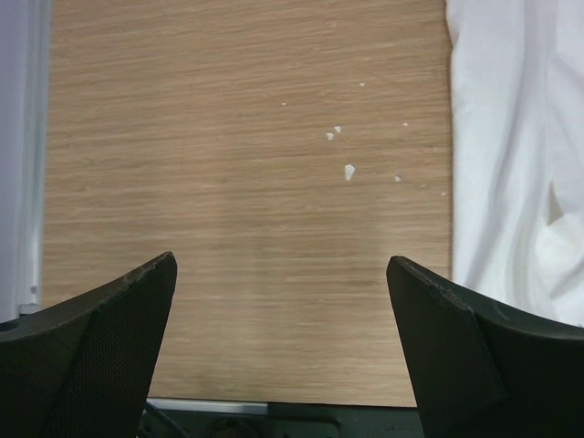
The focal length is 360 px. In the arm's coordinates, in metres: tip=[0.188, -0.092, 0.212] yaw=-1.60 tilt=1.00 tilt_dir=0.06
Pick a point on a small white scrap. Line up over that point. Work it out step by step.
Small white scrap: pixel (349, 169)
Going straight down, the gripper lands at: (313, 263)
Gap right in the image ≈ 0.036 m
Gap up in the image ≈ 0.093 m
Image right, in the arm's axes = (cos(yaw), sin(yaw)) = (cos(-1.60), sin(-1.60)) = (-0.029, -1.000)
Image up, in the arm's axes = (-sin(yaw), cos(yaw)) = (1.000, -0.029)
Move = gap right · image right + gap up · image up = 0.036 · (-0.029, -1.000) + 0.093 · (1.000, -0.029) = (0.092, -0.039) m
Goal = tip + move = (0.188, -0.092) + (0.092, -0.039) = (0.280, -0.131) m
Length of the move = √(0.092² + (-0.039)²) = 0.100 m
Lined up to begin with (within 0.02 m)? 0.100 ≥ 0.02, so no
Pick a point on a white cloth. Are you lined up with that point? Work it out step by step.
White cloth: pixel (517, 54)
Going straight down, the gripper lands at: (313, 263)
Gap right in the image ≈ 0.196 m
Gap up in the image ≈ 0.198 m
Image right, in the arm's axes = (cos(yaw), sin(yaw)) = (cos(-1.60), sin(-1.60)) = (-0.029, -1.000)
Image up, in the arm's axes = (-sin(yaw), cos(yaw)) = (1.000, -0.029)
Move = gap right · image right + gap up · image up = 0.196 · (-0.029, -1.000) + 0.198 · (1.000, -0.029) = (0.192, -0.202) m
Goal = tip + move = (0.188, -0.092) + (0.192, -0.202) = (0.380, -0.294) m
Length of the move = √(0.192² + (-0.202)²) = 0.279 m
Lined up (within 0.02 m)? 0.279 ≥ 0.02, so no
